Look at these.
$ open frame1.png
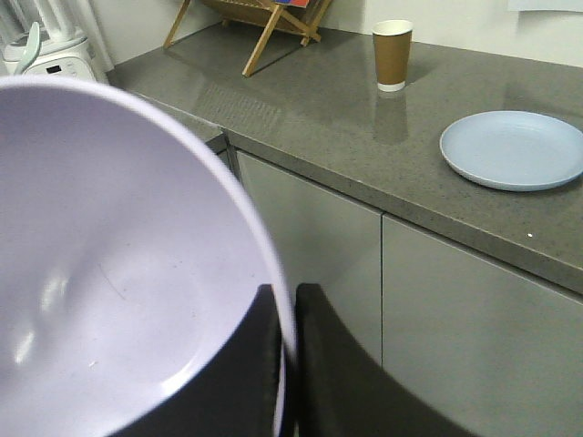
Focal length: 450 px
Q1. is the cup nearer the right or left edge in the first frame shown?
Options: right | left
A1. right

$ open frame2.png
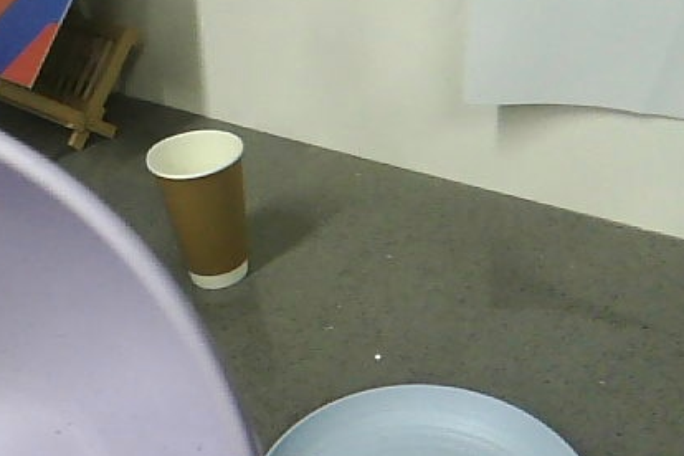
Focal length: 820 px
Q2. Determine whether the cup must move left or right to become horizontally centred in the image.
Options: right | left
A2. right

